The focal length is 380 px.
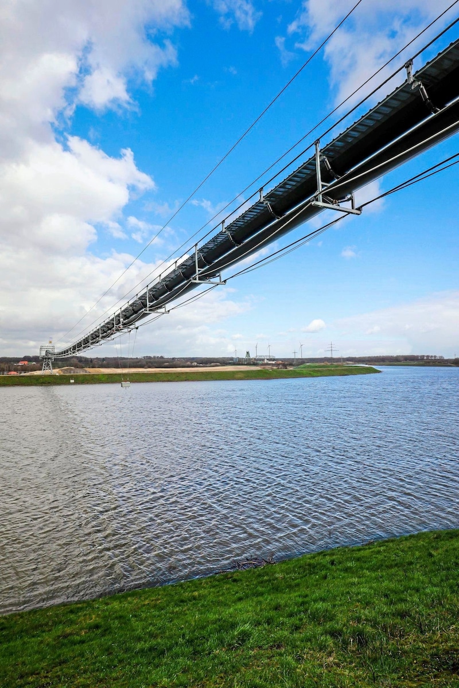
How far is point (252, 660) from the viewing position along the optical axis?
650 cm

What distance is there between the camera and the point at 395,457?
24.2 metres

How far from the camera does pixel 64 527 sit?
1509 centimetres

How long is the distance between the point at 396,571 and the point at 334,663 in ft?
14.8

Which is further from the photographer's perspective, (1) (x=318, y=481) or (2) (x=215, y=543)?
(1) (x=318, y=481)

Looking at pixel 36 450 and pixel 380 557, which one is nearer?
pixel 380 557

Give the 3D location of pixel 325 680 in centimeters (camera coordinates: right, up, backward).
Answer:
(145, -510, -568)

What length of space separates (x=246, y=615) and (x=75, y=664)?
11.3ft

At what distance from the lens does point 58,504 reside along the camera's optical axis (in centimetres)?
1759

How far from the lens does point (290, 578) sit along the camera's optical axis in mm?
10219

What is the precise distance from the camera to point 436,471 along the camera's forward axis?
67.9ft

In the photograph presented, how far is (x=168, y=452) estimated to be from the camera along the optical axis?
2747 cm

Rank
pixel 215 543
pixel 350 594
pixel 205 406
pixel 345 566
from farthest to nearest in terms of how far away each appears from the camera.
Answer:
pixel 205 406, pixel 215 543, pixel 345 566, pixel 350 594

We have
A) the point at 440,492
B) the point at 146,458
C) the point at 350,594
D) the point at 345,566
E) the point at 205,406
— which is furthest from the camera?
the point at 205,406

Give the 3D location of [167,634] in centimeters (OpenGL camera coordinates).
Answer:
(-128, -603, -778)

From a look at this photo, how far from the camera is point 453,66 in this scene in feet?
27.6

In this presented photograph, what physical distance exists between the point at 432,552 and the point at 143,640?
817 cm

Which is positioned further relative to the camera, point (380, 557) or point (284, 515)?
point (284, 515)

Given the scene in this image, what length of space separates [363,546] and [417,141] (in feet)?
39.7

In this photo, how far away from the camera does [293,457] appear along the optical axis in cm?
2486

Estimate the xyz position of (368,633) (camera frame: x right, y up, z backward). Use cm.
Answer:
(252, -526, -682)

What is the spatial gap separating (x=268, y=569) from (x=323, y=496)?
24.2ft

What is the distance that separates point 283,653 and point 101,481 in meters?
16.7
